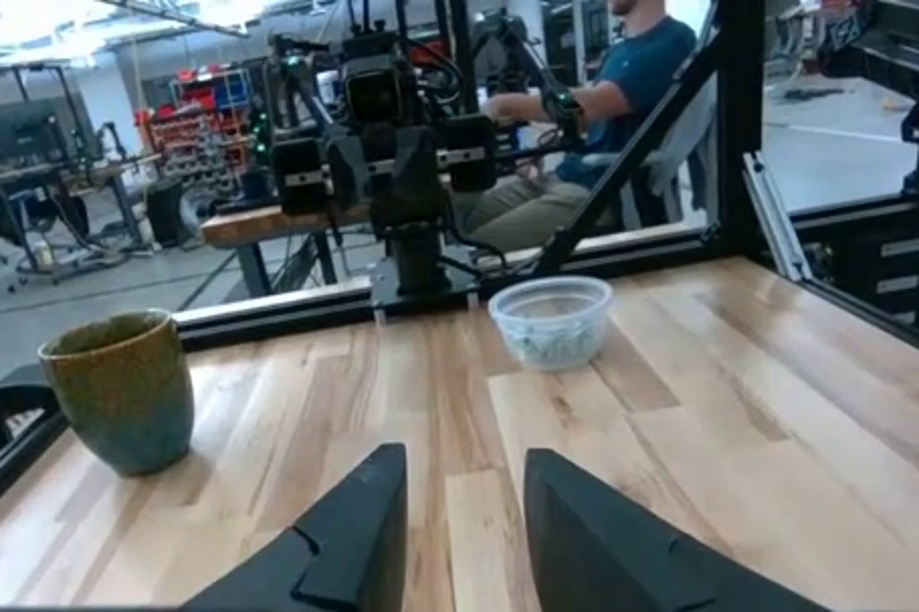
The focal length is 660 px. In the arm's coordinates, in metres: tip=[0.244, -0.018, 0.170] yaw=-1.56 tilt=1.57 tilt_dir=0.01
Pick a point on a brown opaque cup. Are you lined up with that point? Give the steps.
Brown opaque cup: pixel (122, 388)
Spot straight below the gripper: below the picture
Error right in the picture ≈ -0.249 m
Error up in the picture ≈ 0.350 m
Picture right, in the arm's axes = (cos(yaw), sin(yaw)) = (cos(-1.56), sin(-1.56)) = (0.011, -1.000)
Picture up, in the arm's axes = (-sin(yaw), cos(yaw)) = (1.000, 0.011)
Move = error right · picture right + error up · picture up = -0.249 · (0.011, -1.000) + 0.350 · (1.000, 0.011) = (0.347, 0.253) m
Target = tip + move = (0.244, -0.018) + (0.347, 0.253) = (0.591, 0.235) m
Length of the move = √(0.347² + 0.253²) = 0.429 m
Lined up (within 0.02 m)? 0.429 ≥ 0.02, so no
